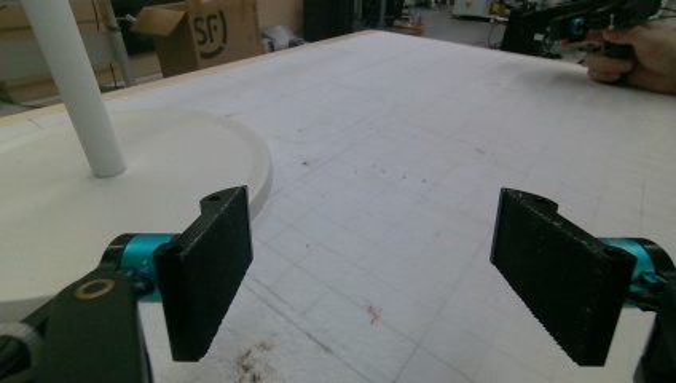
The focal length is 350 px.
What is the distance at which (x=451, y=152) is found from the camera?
287 millimetres

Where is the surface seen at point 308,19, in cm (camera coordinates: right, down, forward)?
(-26.1, -150.3, 301.9)

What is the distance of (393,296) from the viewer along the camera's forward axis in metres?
0.17

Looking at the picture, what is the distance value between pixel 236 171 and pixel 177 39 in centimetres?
167.4

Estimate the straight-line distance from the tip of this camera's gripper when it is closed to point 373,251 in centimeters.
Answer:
8.0

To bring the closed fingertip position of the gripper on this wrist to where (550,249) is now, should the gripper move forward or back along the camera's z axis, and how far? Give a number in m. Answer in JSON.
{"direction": "back", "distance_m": 0.034}

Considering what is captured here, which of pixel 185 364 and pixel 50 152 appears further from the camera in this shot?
pixel 50 152

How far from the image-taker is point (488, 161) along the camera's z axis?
27.5cm

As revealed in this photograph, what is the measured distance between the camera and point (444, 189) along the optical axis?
0.24 meters

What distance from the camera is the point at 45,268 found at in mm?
158

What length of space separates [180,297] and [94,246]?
13.6 cm

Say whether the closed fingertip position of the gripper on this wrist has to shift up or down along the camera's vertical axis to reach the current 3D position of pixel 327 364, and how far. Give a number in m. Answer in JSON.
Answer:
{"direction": "down", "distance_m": 0.061}

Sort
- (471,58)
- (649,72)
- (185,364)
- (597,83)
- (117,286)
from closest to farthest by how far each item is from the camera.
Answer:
(117,286)
(185,364)
(649,72)
(597,83)
(471,58)

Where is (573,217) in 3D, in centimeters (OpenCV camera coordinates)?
(15.0, 1.7, 22.0)

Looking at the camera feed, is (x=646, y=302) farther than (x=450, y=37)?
No

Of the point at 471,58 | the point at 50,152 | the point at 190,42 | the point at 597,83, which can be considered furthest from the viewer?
the point at 190,42

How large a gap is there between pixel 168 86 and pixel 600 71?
541 millimetres

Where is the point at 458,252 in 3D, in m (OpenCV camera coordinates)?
(0.066, 0.034, 0.190)

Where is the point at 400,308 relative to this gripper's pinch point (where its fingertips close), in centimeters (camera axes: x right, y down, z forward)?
(1.9, 4.6, 4.6)

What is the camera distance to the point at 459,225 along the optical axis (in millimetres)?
209

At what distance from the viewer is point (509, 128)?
0.33 meters

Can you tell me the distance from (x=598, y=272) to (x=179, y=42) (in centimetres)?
186.8

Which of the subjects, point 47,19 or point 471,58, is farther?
point 471,58

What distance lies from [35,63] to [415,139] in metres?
1.91

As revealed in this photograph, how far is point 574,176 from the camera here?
26.1cm

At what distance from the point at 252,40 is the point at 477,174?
1.97m

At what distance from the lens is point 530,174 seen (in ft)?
0.86
